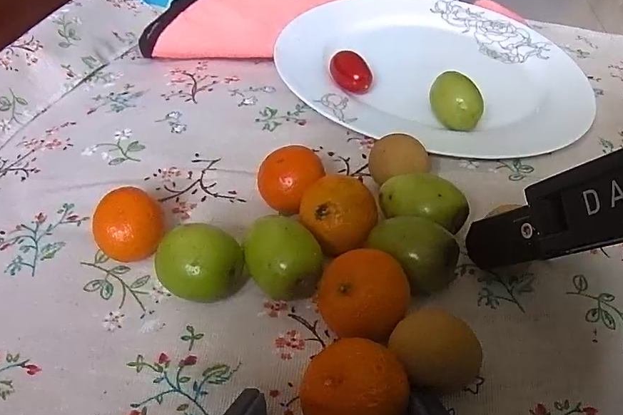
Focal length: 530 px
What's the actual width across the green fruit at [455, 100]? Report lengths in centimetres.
2.9 centimetres
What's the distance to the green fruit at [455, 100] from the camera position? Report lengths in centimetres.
26.1 centimetres
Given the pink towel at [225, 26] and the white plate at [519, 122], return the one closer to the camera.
The white plate
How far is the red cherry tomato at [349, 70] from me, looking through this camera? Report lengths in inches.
11.2 inches
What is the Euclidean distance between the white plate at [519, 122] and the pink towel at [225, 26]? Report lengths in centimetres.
20.4 centimetres
